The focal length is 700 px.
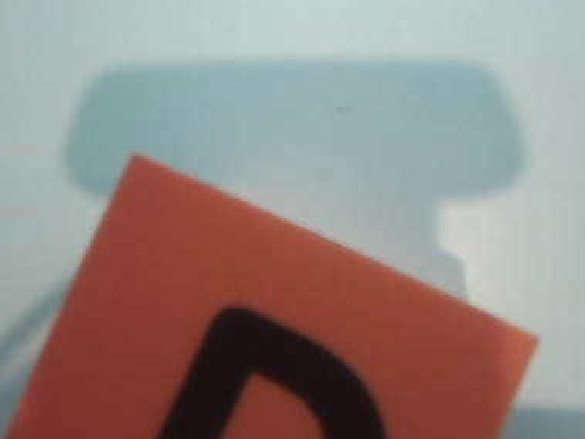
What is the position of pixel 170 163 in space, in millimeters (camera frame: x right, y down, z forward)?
(-23, -11, 133)

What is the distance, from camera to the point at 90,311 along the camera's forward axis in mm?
81

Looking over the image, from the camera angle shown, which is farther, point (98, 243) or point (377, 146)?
point (377, 146)

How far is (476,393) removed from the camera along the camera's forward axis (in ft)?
0.25

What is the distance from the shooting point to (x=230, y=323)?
7.9 centimetres

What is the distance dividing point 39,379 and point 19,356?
58 millimetres

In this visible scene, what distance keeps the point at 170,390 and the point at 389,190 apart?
6.3cm

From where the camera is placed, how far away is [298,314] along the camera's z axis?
78mm

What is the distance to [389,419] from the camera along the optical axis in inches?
3.02

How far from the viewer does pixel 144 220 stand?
81 millimetres

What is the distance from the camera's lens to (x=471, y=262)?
127 millimetres

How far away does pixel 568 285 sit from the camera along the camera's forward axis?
12.5cm

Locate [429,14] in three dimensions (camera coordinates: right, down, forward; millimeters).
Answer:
(26, -38, 129)

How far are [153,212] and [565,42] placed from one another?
0.09 m

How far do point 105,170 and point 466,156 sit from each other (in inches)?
2.67

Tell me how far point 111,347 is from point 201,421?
1.3 cm

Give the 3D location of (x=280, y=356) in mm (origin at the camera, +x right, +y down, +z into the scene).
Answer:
(-1, 15, 78)

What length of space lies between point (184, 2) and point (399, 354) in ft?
0.28

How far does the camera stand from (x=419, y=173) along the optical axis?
12.8cm

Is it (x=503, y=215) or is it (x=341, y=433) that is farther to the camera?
(x=503, y=215)

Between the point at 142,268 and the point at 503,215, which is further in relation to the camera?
the point at 503,215
